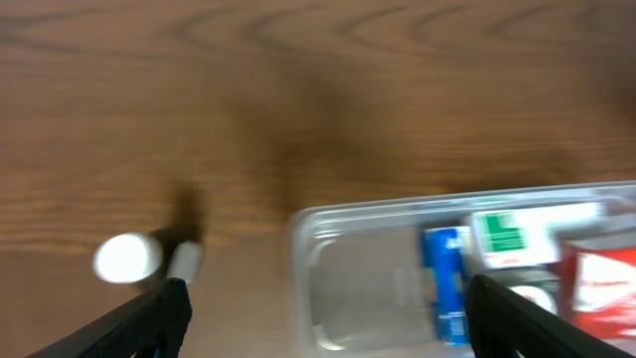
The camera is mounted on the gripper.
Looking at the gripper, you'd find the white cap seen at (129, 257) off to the left in this shot.
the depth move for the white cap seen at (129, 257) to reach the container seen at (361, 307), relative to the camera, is farther
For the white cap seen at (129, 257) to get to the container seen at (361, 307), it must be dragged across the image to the right.
